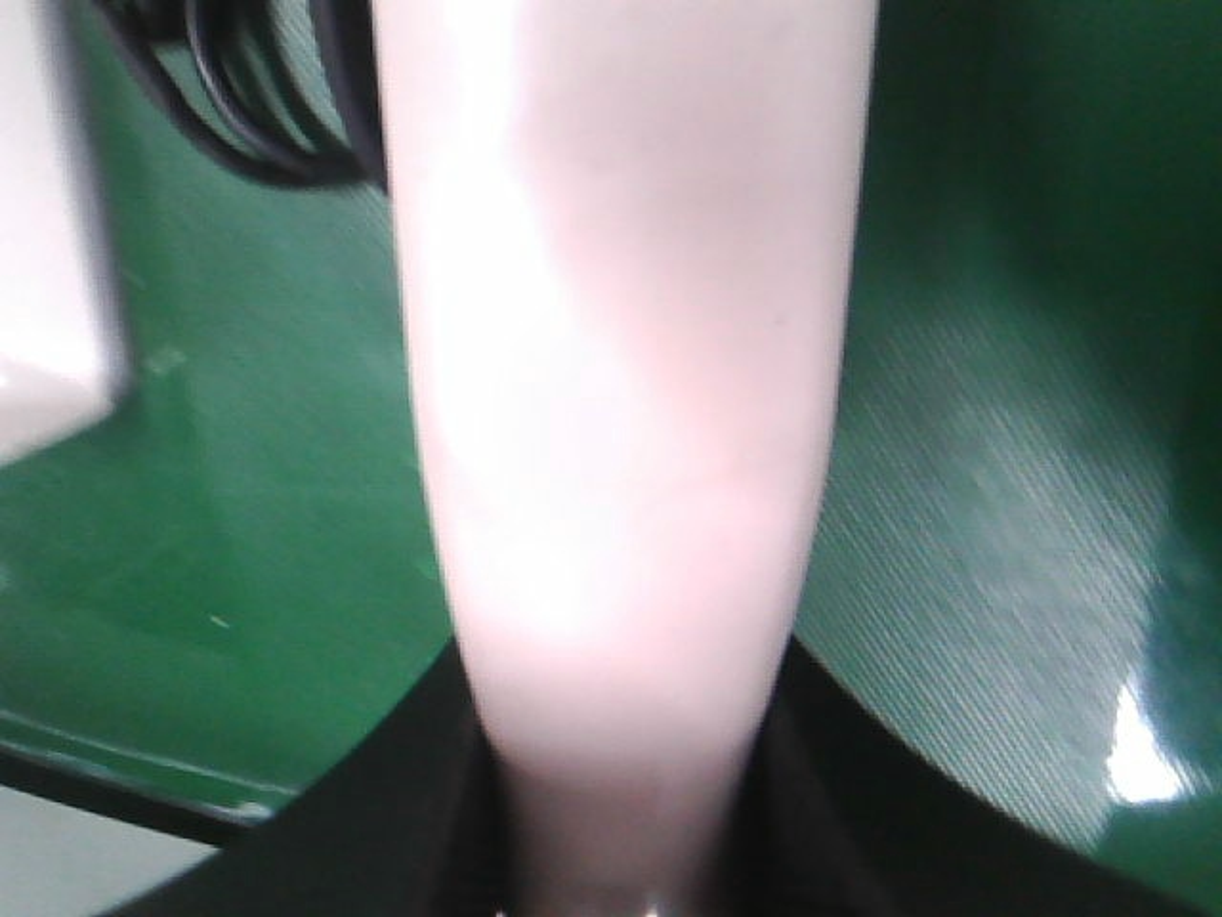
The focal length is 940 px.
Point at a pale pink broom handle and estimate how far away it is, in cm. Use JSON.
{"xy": [611, 383], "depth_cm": 7.9}
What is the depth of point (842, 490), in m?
0.155
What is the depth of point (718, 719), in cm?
9.2
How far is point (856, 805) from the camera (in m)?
0.073
